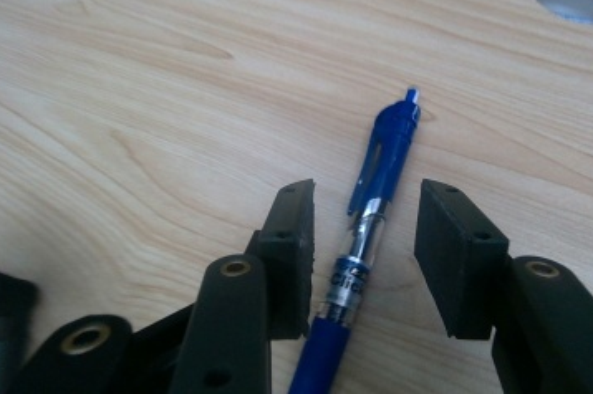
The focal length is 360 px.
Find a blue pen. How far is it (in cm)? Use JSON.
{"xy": [398, 118], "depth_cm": 13.6}
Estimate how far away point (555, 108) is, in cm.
14.5
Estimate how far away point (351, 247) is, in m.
0.116
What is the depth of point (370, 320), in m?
0.115
